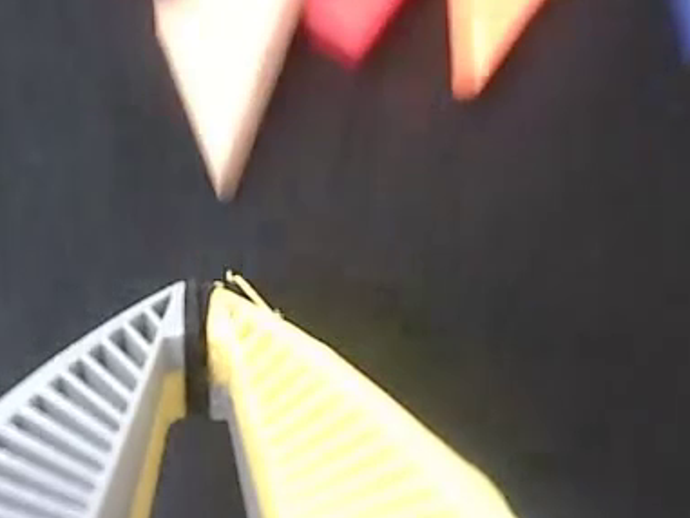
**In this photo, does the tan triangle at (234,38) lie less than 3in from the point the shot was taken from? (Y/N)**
N

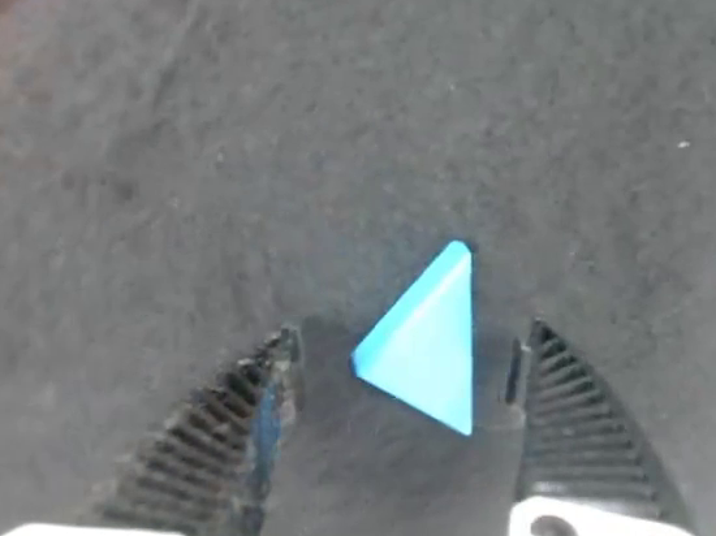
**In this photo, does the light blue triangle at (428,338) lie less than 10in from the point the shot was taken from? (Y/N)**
Y

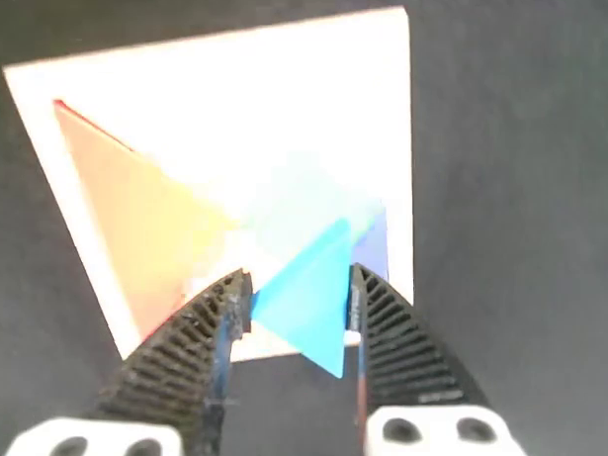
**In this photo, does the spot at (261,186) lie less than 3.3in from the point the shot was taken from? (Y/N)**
N

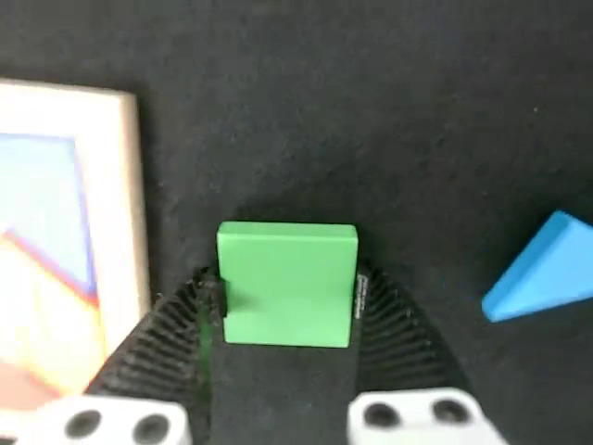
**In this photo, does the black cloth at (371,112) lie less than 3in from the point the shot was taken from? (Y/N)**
N

